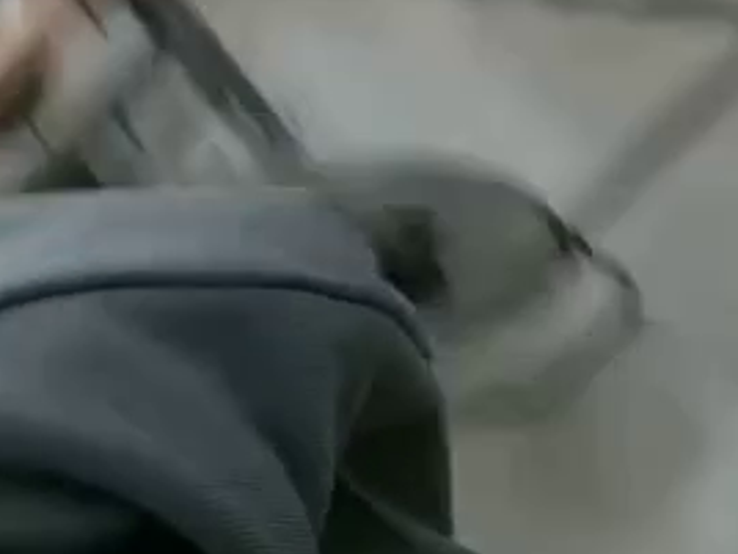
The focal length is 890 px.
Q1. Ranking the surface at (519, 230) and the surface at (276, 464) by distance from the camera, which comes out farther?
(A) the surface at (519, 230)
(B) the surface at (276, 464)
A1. A

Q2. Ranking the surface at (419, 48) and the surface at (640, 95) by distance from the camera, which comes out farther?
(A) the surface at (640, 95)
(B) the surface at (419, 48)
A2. B

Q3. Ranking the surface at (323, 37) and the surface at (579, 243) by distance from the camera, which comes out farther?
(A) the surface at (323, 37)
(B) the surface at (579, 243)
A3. A

